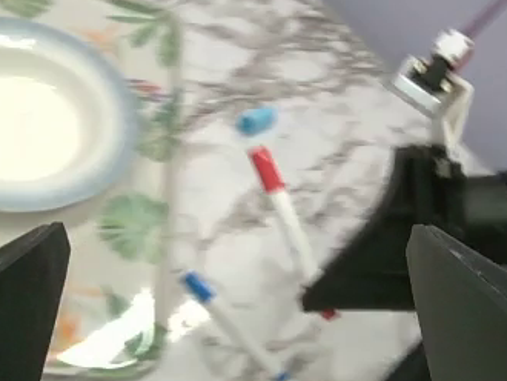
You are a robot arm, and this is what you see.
> Does the white plate at (5,112) appear somewhere other than right of the photo's centre?
Yes.
> If this photo were rotated a quarter turn clockwise, which part would the white plate at (5,112) end up in, top or bottom?
Top.
